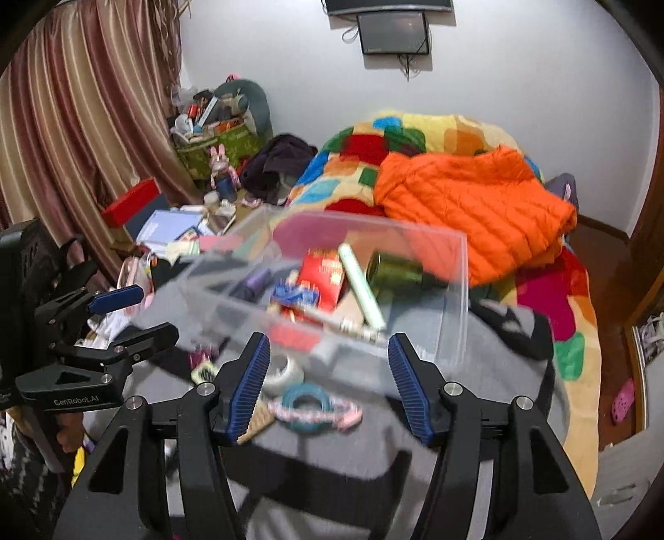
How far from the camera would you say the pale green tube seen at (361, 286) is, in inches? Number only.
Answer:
10.1
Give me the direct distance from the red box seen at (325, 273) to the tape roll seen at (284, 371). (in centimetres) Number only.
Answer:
12.7
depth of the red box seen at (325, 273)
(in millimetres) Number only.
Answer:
287
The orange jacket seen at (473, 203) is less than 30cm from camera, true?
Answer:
no
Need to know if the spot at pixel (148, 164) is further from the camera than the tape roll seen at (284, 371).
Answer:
yes
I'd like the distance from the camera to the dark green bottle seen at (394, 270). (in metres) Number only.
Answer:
0.252
